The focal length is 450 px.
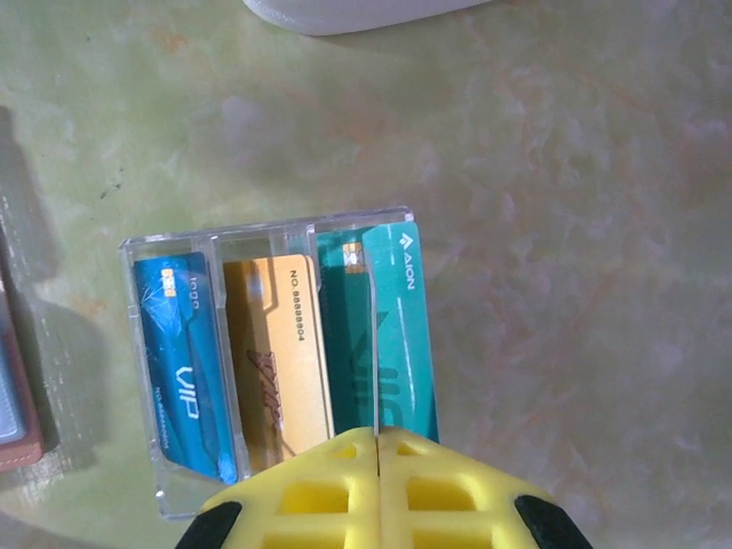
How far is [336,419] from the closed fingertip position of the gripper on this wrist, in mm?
76

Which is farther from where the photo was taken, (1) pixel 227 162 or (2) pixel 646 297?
(2) pixel 646 297

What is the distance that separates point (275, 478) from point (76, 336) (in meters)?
0.170

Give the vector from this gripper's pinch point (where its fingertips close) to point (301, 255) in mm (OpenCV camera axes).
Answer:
(-25, -43, 58)

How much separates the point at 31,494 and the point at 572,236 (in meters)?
0.281

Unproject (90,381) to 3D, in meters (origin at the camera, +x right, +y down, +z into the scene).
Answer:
(-0.124, 0.048, 0.197)

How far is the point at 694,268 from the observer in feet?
0.771

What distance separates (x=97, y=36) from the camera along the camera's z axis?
19.0 centimetres

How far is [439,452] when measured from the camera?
7.8 centimetres

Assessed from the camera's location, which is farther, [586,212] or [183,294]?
[586,212]

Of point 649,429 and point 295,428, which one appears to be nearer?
point 295,428

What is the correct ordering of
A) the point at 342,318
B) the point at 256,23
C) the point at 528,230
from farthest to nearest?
the point at 528,230 → the point at 256,23 → the point at 342,318

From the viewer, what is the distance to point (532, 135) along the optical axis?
21.9cm

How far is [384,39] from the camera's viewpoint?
207 mm

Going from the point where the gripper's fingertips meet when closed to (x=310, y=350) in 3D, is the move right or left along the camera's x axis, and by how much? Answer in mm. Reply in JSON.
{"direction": "left", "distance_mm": 22}

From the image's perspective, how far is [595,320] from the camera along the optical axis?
229 mm

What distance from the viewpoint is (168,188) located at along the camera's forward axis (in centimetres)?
19.8

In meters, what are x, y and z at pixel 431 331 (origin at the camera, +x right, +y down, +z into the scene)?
(0.030, 0.027, 0.217)

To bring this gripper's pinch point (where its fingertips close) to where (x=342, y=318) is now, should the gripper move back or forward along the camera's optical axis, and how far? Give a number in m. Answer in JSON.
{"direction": "forward", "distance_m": 0.069}

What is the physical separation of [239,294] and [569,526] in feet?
0.461

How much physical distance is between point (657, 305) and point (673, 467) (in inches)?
3.52

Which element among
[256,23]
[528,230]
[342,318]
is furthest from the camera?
[528,230]

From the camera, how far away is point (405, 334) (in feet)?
0.488

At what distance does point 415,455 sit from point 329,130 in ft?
0.537

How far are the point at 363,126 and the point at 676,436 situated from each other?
23.3 cm

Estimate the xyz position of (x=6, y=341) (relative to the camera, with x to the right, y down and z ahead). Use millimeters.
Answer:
(-154, 28, 186)

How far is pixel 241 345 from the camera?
17.5 centimetres
